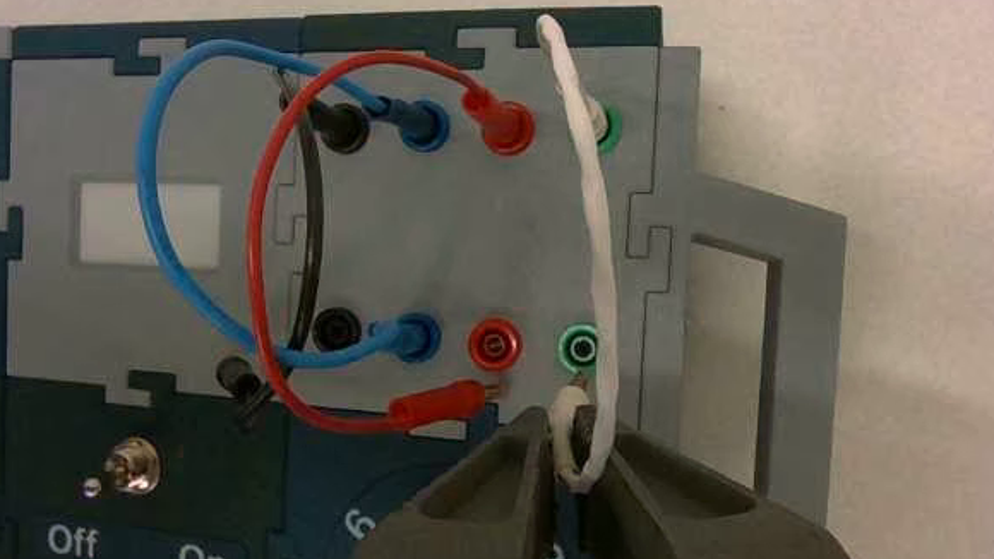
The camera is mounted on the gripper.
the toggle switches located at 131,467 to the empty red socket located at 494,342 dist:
11.5 centimeters
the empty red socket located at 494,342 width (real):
1.5 centimeters
